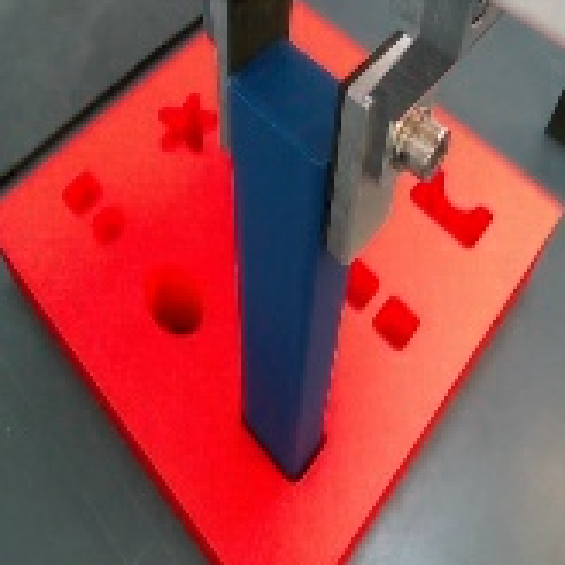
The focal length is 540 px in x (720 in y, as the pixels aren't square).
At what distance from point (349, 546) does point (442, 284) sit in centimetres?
10.8

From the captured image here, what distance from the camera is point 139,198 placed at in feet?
0.961

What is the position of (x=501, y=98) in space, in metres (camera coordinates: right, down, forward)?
(0.164, -0.104, 0.408)

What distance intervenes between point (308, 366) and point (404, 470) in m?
0.106

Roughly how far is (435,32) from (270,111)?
41 mm

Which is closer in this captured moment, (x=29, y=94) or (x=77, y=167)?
(x=77, y=167)

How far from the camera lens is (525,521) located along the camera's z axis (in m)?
0.274

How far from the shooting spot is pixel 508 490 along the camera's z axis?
0.281 metres

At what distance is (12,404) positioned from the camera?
29.4 centimetres

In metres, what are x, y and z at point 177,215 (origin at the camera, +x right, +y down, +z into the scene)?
(-0.056, -0.027, 0.289)

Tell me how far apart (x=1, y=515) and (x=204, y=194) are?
0.533 ft

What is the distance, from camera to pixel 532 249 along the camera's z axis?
284mm

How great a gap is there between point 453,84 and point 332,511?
28.6cm

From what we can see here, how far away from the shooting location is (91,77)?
15.37 inches

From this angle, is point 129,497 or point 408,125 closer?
point 408,125

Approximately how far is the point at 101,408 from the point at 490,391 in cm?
21.7

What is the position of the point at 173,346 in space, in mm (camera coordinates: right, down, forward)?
(-52, 23, 255)

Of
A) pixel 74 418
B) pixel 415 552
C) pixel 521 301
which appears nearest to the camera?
pixel 415 552

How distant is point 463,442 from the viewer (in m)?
0.291

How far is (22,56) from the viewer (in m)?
0.363

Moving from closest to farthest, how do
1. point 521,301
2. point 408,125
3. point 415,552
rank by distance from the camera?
point 408,125
point 415,552
point 521,301

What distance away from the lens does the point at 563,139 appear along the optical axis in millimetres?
385

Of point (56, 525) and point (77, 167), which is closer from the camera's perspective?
point (56, 525)
